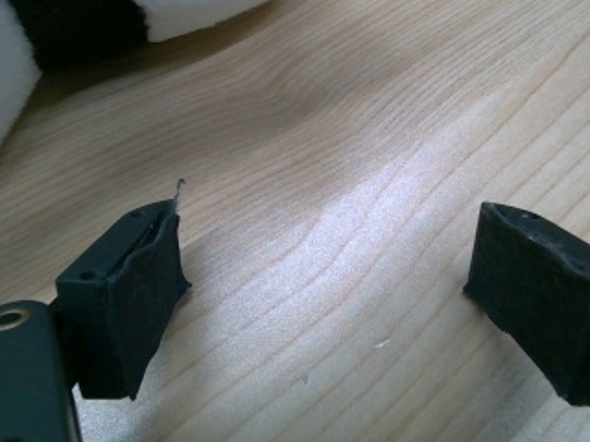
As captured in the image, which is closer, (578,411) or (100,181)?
(578,411)

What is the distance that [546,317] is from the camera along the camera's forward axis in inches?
2.73

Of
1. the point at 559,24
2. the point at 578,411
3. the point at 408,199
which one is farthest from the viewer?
the point at 559,24

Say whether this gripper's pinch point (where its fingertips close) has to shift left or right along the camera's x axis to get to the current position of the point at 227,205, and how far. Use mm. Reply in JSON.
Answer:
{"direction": "left", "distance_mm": 26}

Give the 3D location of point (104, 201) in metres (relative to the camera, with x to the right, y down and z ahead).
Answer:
(-0.055, -0.006, 0.113)

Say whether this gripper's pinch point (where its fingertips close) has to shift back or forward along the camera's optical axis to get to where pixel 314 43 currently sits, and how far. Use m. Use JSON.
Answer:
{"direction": "forward", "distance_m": 0.033}

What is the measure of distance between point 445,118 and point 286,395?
0.316ft

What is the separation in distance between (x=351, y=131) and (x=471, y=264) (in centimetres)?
5.4

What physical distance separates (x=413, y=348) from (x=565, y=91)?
10.5 cm

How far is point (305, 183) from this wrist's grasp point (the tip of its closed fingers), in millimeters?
15

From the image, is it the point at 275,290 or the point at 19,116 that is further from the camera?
the point at 19,116

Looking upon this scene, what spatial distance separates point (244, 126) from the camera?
4.99 inches

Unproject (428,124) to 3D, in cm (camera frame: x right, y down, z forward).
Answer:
(4.3, -3.1, 12.8)

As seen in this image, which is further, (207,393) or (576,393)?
(207,393)

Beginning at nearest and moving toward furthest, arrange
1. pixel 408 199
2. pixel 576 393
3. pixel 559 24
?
pixel 576 393 < pixel 408 199 < pixel 559 24

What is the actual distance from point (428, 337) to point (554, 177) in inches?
2.54

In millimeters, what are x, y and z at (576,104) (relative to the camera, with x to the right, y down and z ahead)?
(93, -39, 133)

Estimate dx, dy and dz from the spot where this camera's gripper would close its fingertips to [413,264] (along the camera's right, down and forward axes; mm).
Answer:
(24, 9, -5)

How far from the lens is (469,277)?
10.4 cm

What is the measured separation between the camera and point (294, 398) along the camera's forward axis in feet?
0.298

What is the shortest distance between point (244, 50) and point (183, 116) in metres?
0.036

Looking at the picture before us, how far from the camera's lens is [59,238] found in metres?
0.108

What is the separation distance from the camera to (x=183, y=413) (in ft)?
0.291

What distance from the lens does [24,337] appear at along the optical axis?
0.057 m

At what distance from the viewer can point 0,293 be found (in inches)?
3.95

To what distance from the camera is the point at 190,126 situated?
12.7cm

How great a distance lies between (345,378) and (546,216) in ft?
0.239
